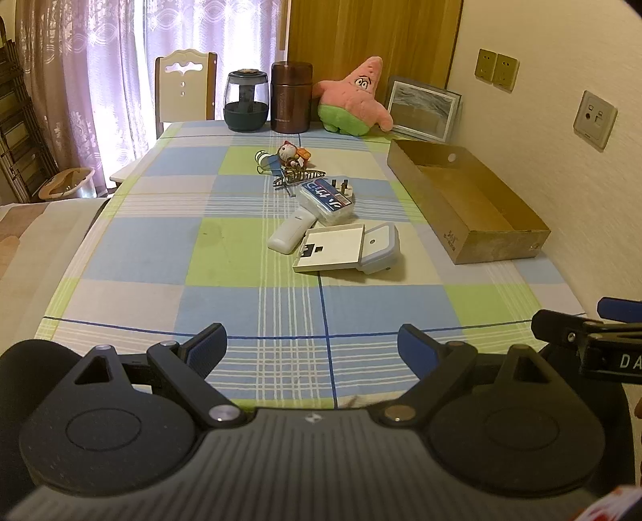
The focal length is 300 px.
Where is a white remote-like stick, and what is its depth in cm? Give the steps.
Pixel: (291, 232)
Opposite edges: (282, 224), (301, 239)
Span in the image = √((301 - 282)² + (239 - 224)²) = 24 px
Physical span ≈ 3.7 cm
Distance = focal length × physical span / span in the image = 300 × 3.7 / 24 = 46.2 cm
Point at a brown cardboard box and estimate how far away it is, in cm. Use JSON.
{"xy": [478, 217], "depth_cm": 53.3}
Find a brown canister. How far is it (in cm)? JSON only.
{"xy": [291, 100], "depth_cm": 70.2}
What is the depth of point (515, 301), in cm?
37.6
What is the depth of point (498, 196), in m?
0.56
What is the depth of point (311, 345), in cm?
31.7
